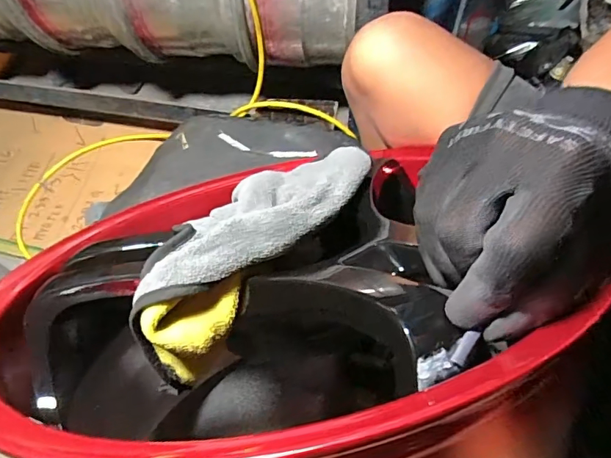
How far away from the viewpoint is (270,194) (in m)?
0.41

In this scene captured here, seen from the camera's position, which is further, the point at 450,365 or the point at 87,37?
the point at 87,37

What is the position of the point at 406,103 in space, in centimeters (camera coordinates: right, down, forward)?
(10.7, -13.3, 49.3)

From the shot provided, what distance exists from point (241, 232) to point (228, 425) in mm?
410

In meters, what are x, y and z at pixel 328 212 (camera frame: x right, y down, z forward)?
(0.018, -0.013, 0.356)

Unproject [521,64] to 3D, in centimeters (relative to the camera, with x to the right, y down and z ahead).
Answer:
(44.3, -33.8, 95.1)

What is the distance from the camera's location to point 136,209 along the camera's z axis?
51.6 centimetres

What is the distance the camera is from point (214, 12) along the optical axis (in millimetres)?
804

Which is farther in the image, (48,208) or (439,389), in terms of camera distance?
(48,208)

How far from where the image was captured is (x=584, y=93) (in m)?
0.26

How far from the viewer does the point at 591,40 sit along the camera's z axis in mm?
757

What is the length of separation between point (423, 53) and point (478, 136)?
317mm

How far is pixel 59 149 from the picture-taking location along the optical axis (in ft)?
3.62

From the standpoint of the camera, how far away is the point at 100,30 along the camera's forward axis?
3.011 feet

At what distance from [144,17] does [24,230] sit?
0.52m

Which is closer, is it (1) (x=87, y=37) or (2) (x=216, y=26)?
(2) (x=216, y=26)

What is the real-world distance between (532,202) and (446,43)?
37.1 cm

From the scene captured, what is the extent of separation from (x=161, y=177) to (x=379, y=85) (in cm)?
47.5

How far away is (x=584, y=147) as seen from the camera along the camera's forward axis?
17.8cm

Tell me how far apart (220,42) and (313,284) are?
76.0 centimetres

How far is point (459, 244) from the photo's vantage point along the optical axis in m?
0.20

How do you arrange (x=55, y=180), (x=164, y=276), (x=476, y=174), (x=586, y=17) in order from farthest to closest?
(x=55, y=180), (x=586, y=17), (x=164, y=276), (x=476, y=174)

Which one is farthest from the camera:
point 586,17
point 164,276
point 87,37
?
point 87,37
